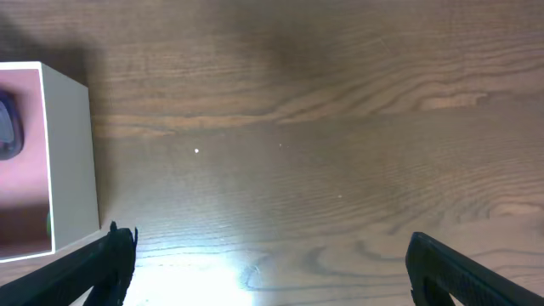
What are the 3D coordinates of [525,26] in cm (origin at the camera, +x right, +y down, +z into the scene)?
(42.4, -20.7, 45.4)

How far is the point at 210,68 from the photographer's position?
38.3 centimetres

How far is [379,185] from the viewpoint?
1.335 ft

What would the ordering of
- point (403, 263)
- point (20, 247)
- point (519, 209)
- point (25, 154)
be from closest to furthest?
point (20, 247) < point (25, 154) < point (403, 263) < point (519, 209)

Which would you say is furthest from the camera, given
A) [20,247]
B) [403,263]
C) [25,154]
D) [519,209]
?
[519,209]

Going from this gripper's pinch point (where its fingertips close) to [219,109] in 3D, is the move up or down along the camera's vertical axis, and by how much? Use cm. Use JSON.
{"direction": "up", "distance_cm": 9.4}

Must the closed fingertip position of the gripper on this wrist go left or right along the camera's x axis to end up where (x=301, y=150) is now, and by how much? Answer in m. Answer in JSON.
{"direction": "right", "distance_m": 0.046}

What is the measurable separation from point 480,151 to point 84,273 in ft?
1.73

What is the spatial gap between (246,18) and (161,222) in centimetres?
30.7

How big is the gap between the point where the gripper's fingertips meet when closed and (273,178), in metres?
0.29

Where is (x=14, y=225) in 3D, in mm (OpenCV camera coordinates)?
(-315, 91, 338)

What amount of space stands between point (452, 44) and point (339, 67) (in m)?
0.20

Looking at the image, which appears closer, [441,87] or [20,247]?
[20,247]

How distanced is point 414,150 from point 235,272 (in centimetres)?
31.8

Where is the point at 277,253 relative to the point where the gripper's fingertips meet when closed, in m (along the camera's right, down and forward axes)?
(0.011, 0.107, 0.288)

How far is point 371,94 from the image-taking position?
1.354 ft

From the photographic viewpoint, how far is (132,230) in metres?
0.36

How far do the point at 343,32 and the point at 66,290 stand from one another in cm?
43.7

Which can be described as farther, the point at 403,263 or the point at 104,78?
the point at 403,263

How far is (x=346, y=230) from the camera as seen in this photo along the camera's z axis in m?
0.40

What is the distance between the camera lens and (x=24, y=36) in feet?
1.16

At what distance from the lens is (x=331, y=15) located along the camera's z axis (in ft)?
1.35

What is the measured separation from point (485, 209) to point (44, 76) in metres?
0.61

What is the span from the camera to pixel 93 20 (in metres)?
0.37

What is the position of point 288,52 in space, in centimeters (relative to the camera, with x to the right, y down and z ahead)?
(2.8, -14.4, 39.9)

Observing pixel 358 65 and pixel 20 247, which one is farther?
pixel 358 65

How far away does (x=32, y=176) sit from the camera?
0.34 m
